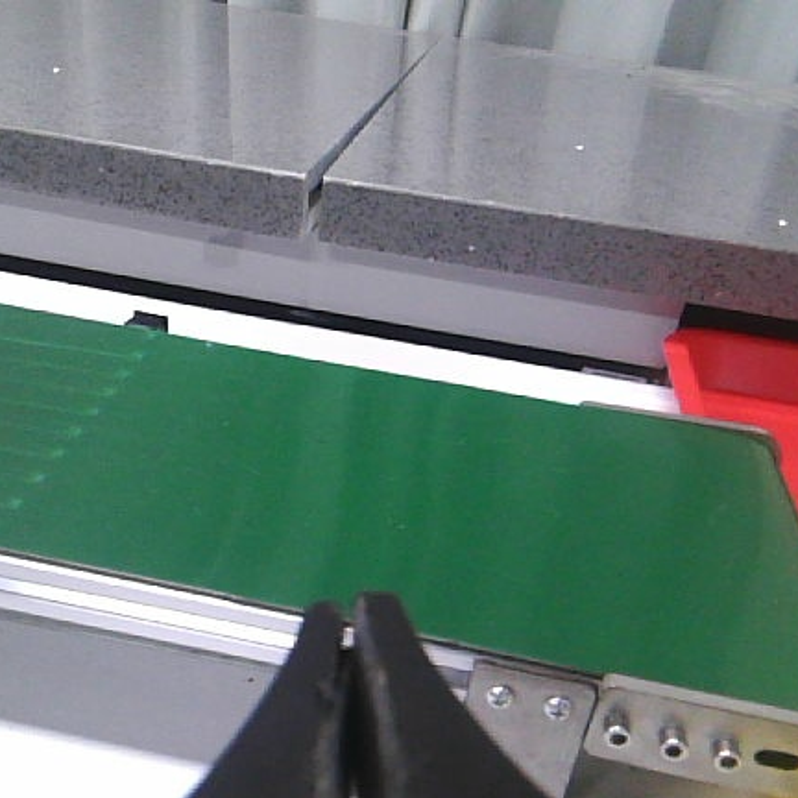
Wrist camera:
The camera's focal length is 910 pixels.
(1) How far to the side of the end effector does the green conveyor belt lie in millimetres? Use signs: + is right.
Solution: 77
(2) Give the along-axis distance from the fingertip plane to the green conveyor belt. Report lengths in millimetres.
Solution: 166
